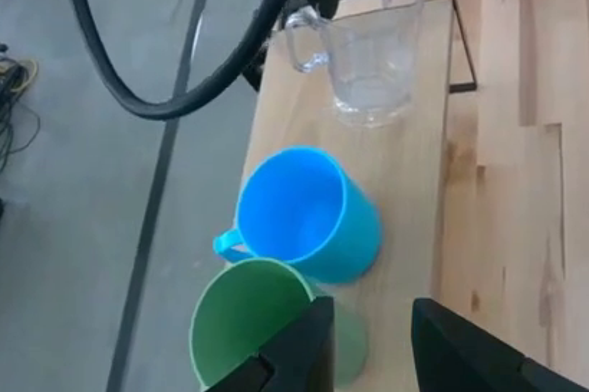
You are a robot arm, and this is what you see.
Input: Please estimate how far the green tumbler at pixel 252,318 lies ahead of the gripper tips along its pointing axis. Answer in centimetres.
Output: 18.6 centimetres
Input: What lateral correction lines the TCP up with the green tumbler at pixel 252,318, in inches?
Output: 2.6 inches to the left
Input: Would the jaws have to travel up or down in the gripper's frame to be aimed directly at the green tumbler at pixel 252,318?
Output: down
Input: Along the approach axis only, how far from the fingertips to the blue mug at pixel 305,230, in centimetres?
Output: 28.8 centimetres
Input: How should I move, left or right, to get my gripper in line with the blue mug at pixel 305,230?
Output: left
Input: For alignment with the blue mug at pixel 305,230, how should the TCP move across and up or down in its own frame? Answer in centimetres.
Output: 3.4 centimetres to the left, 7.8 centimetres down
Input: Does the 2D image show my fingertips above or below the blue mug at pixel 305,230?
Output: below
